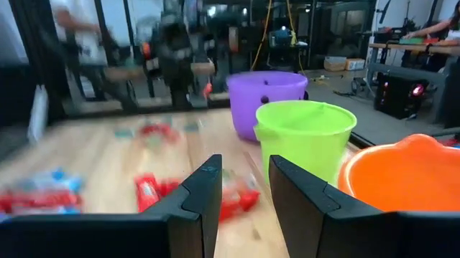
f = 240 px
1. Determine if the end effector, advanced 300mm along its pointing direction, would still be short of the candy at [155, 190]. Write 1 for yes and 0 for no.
0
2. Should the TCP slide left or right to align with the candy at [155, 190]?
left
